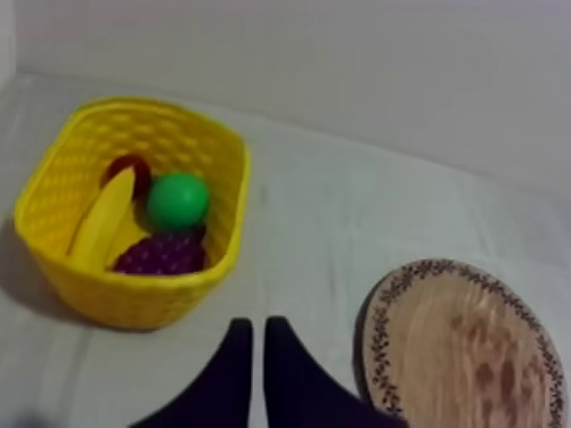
Operator: how far away is the banana at (104, 216) from the camera in this shot
[A] 21.8 cm
[B] 76.9 cm
[C] 40.9 cm
Robot: [C] 40.9 cm
Operator: how far away is the small red fruit at (141, 178) from the camera in this shot
[A] 46.4 cm
[B] 91.7 cm
[C] 23.5 cm
Robot: [A] 46.4 cm
Operator: how far away is the yellow basket at (206, 290) from the camera in this shot
[A] 21.4 cm
[B] 34.5 cm
Robot: [B] 34.5 cm
Operator: how far away is the round green fruit at (178, 202) from the camera in this shot
[A] 43.0 cm
[B] 60.3 cm
[C] 30.6 cm
[D] 21.8 cm
Robot: [A] 43.0 cm
Operator: how far away is the point at (357, 353) from the camera in this shot
[A] 43.8 cm
[B] 75.6 cm
[C] 25.3 cm
Robot: [A] 43.8 cm
